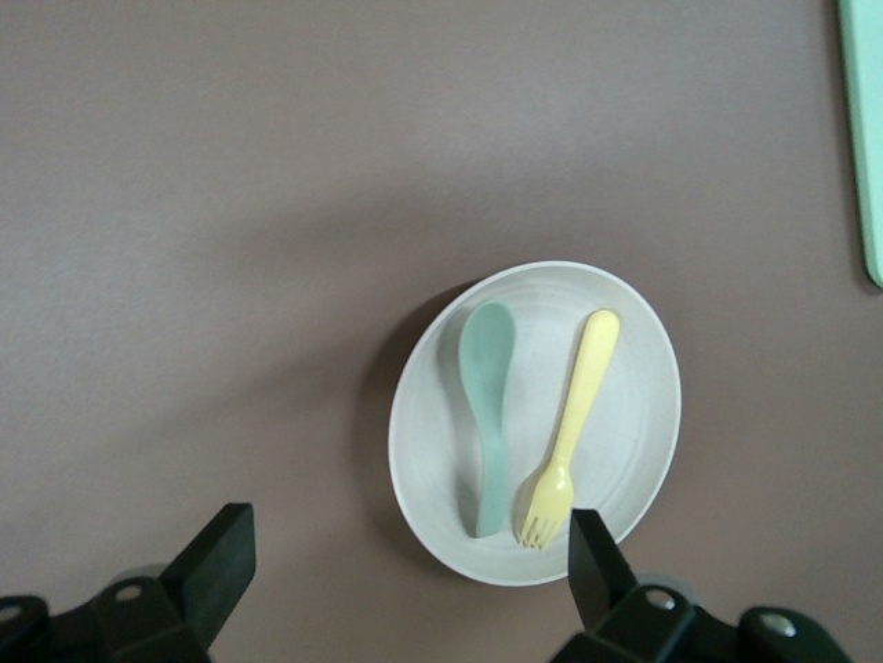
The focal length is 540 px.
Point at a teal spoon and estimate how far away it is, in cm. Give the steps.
Pixel: (484, 410)
Endpoints: (479, 536), (488, 302)
Apparent size = √((488 - 479)² + (536 - 302)²) = 234 px
Real size ≈ 14.5 cm
Distance = focal length · real size / apparent size = 540 · 14.5 / 234 = 33.5 cm
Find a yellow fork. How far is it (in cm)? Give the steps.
Pixel: (569, 427)
Endpoints: (534, 548), (612, 313)
Apparent size = √((612 - 534)² + (548 - 313)²) = 248 px
Real size ≈ 16.0 cm
Distance = focal length · real size / apparent size = 540 · 16.0 / 248 = 34.8 cm
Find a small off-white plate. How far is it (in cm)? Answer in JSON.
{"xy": [636, 401], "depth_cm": 36.3}
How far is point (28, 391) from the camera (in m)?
0.250
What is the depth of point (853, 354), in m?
0.449
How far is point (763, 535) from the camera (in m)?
0.437
